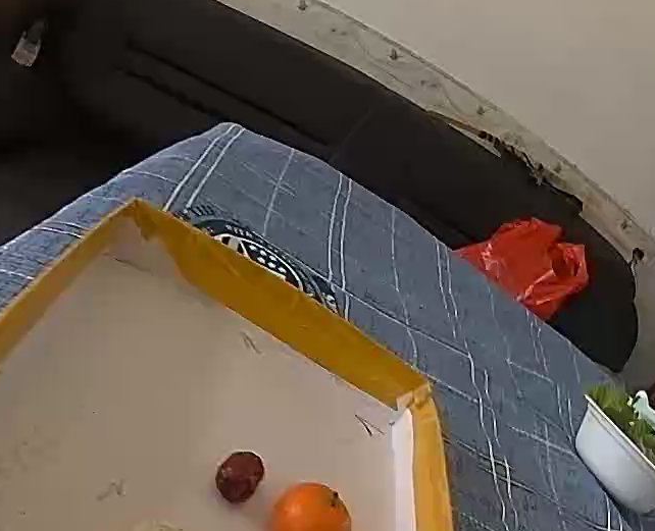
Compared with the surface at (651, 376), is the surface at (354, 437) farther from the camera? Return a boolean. False
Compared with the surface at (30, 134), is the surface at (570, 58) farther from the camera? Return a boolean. True
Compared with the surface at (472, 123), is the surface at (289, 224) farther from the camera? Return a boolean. False
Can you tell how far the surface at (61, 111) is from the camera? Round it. 1.5 m
